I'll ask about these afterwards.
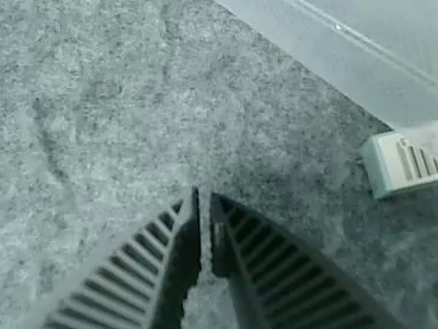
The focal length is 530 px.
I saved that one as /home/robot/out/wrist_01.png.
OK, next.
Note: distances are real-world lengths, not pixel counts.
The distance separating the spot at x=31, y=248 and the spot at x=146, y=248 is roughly 2.3 inches.
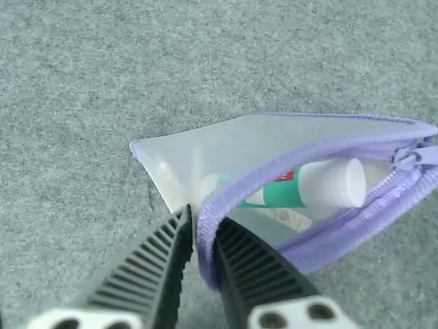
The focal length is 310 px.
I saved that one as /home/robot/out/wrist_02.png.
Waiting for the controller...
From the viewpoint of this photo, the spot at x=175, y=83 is 12.5 inches away.
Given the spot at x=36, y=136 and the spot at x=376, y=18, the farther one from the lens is the spot at x=376, y=18.
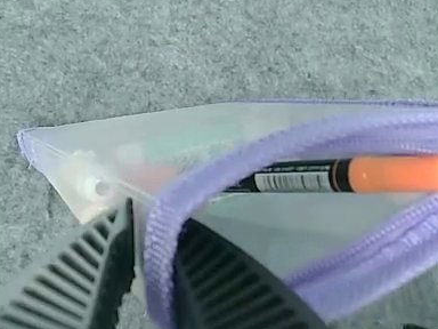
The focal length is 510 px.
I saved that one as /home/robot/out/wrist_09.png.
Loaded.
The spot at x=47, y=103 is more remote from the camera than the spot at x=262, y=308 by 7.8 inches.
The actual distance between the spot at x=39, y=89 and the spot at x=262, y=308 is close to 9.4 inches.
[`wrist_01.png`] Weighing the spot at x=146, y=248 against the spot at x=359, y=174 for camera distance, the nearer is the spot at x=146, y=248.
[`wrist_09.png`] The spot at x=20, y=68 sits 11.5 inches from the camera.
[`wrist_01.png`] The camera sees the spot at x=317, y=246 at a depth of 6.0 inches.
